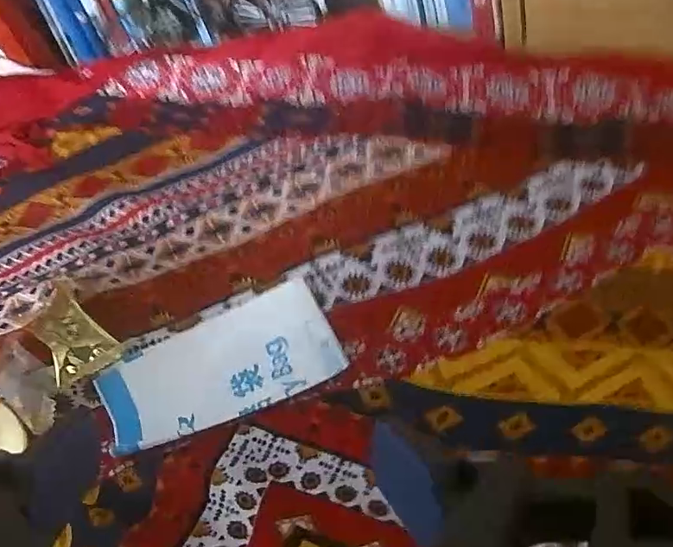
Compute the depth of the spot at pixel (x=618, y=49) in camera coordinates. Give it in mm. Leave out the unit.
357

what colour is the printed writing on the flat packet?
blue

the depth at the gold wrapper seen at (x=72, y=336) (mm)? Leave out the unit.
313

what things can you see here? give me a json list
["patterned cloth", "white packet with blue print", "shiny gold wrapper"]

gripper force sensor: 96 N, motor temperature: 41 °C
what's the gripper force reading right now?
96 N

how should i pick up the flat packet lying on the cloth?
gently pinch it by an edge

